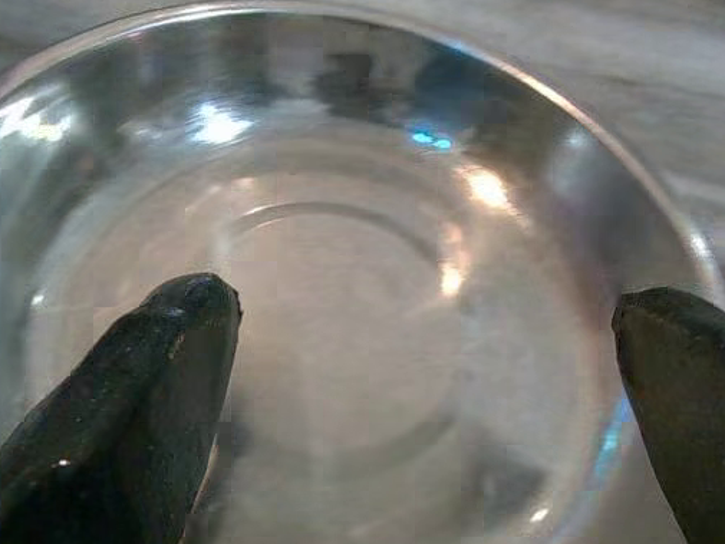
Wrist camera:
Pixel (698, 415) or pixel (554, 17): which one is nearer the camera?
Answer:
Pixel (698, 415)
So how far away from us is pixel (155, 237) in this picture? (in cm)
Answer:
14.2 centimeters
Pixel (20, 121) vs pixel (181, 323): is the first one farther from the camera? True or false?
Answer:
True
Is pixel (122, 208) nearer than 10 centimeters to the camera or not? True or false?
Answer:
False
